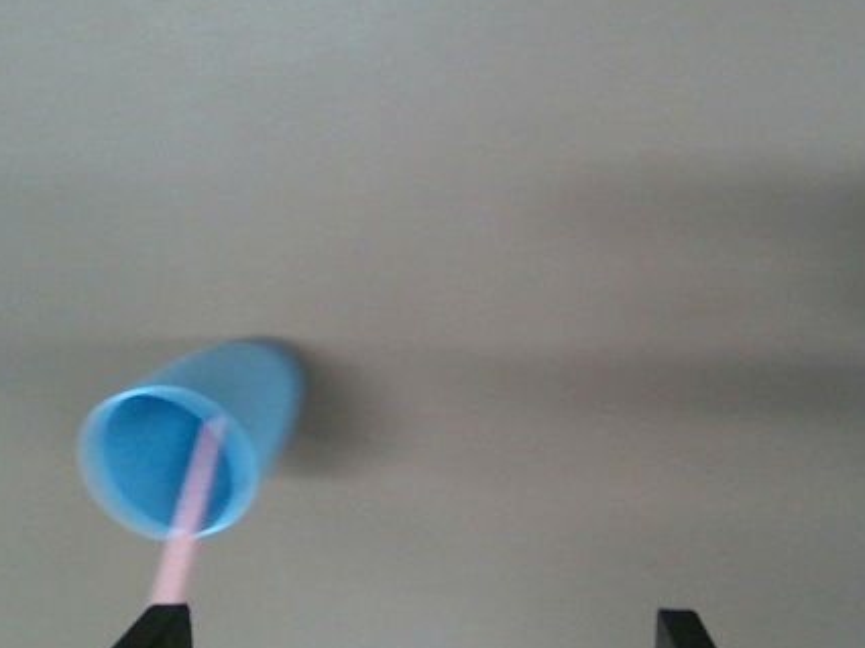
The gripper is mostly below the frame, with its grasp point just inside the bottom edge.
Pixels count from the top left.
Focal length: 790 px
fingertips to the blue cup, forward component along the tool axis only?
9.3 inches
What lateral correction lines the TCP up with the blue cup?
left by 6.4 inches
